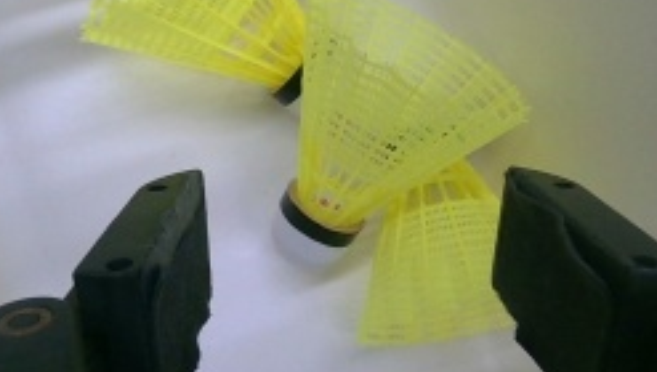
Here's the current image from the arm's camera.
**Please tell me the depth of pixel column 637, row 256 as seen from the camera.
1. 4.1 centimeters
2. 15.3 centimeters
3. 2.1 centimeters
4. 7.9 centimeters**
4. 7.9 centimeters

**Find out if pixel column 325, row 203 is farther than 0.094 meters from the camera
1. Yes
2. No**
1. Yes

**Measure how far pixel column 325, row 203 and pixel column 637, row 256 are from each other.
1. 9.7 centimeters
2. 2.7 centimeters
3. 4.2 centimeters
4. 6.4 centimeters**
1. 9.7 centimeters

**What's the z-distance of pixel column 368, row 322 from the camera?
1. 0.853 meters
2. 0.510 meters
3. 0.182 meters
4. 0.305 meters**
3. 0.182 meters

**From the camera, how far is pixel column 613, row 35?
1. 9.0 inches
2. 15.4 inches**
1. 9.0 inches

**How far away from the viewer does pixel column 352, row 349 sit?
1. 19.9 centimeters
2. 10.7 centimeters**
1. 19.9 centimeters

